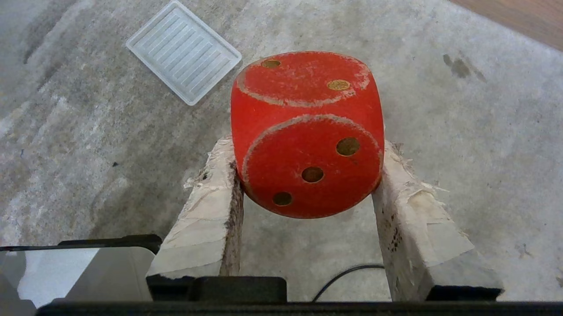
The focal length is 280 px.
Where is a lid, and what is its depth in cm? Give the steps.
Location: (184, 50)
Opposite edges: (158, 77), (207, 25)
Span in the image = √((207 - 158)² + (77 - 25)²) = 71 px
Real span ≈ 18.6 cm
Distance = focal length · real span / span in the image = 280 · 18.6 / 71 = 73.4 cm
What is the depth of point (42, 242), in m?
0.651
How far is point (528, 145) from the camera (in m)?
0.633
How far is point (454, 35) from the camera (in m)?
0.686
